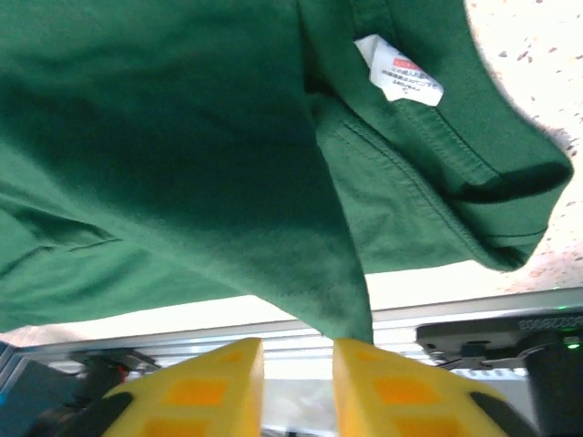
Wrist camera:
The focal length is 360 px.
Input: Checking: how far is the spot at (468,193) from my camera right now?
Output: Close to 15.3cm.
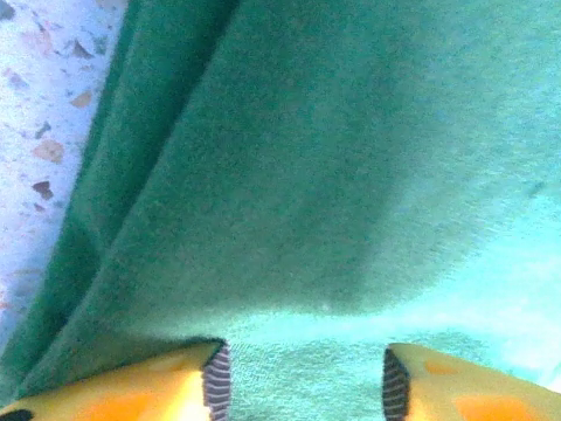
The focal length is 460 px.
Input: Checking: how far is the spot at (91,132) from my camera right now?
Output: Close to 6.9cm.
